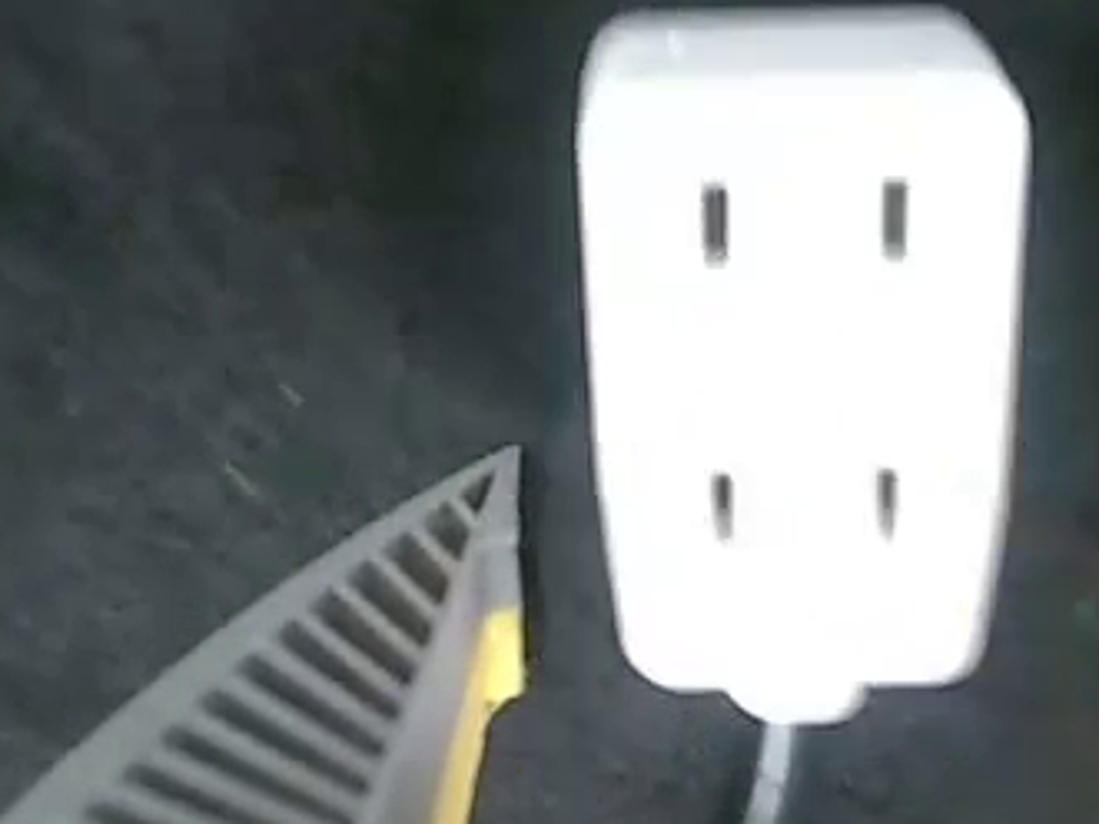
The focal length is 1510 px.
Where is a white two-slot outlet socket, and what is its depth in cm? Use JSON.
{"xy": [801, 181], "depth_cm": 10.1}
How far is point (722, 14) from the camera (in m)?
0.114
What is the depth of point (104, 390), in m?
0.131
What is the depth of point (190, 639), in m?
0.141
